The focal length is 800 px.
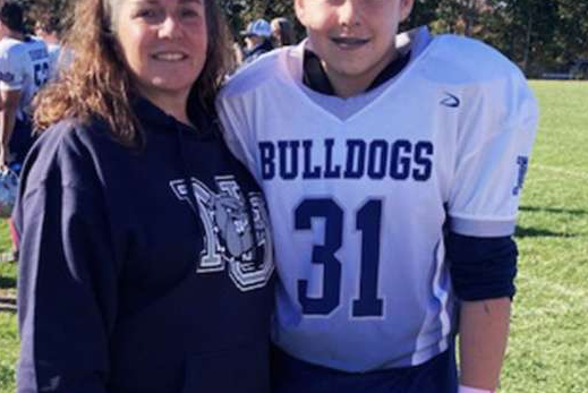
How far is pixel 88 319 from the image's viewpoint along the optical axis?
156 cm

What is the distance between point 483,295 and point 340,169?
0.42m

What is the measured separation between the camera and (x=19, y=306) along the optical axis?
161 cm

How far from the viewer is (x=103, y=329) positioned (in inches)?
62.5

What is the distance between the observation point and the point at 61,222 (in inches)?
60.3

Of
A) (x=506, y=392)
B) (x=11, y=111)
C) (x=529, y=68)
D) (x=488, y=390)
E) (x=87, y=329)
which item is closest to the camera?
(x=87, y=329)

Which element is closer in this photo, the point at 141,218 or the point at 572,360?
the point at 141,218

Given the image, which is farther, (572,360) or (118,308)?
(572,360)

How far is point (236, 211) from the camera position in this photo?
5.93ft

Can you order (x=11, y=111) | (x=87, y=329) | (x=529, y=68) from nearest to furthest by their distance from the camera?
1. (x=87, y=329)
2. (x=11, y=111)
3. (x=529, y=68)

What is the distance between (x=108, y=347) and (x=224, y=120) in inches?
25.2

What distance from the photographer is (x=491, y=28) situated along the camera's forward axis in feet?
185

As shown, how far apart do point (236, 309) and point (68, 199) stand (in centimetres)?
46

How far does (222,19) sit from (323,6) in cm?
30

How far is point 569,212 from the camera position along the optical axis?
8.81m

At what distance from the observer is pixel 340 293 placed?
6.27 ft

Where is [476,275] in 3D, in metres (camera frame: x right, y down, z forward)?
(0.40, 0.18, 1.82)

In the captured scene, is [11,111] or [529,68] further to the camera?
[529,68]

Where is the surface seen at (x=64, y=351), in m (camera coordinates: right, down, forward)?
(-0.45, 0.30, 1.54)

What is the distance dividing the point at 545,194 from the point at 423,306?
27.4 ft

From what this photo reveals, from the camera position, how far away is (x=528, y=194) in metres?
9.83

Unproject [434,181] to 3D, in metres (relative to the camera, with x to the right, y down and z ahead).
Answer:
(0.31, -0.03, 1.83)

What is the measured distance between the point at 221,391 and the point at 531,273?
5129 millimetres
